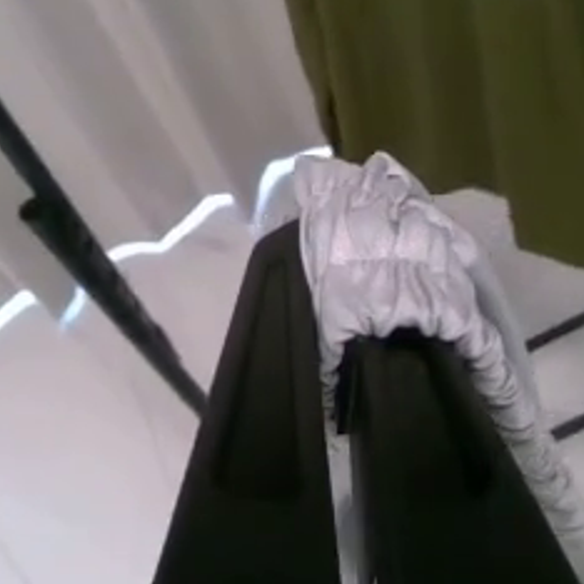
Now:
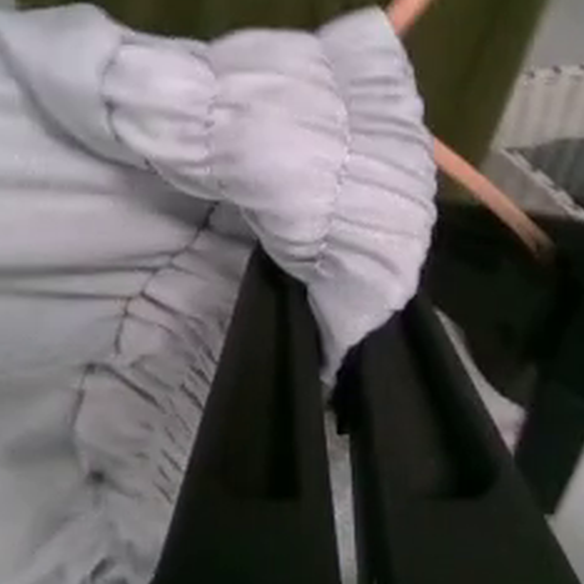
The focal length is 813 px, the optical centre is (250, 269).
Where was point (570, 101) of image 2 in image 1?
out of view
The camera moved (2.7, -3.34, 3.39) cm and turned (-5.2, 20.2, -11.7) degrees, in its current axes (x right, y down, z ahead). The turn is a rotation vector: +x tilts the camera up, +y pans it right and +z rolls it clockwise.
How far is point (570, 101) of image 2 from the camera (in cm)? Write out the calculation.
In image 1: out of view, so can't triangulate
Estimated depth ≈ 108.0 cm
